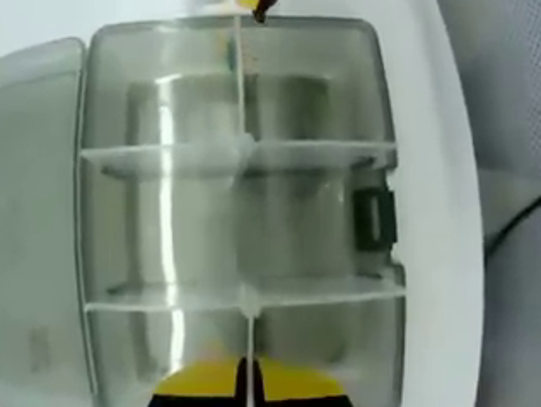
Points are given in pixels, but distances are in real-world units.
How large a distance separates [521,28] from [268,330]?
237 millimetres

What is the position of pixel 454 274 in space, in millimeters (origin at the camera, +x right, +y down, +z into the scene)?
(105, 40, 183)

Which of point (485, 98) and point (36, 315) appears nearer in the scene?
point (36, 315)

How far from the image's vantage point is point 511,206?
199 millimetres

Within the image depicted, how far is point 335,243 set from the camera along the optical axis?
0.563 feet

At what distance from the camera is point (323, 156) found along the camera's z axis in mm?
143

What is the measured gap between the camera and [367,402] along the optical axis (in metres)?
0.131

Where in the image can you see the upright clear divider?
[244, 318]

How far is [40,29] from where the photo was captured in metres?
0.160

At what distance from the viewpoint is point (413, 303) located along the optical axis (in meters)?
0.178

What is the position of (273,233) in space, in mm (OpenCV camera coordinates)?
(2, 14, 169)

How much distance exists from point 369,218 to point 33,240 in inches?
5.84

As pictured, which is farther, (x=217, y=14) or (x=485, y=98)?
(x=485, y=98)

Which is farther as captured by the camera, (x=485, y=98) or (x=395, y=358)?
(x=485, y=98)

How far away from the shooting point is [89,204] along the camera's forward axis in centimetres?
12.5

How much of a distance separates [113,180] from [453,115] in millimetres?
187

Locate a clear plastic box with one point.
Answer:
(236, 216)

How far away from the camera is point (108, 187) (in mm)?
140

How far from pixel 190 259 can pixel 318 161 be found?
2.86 inches
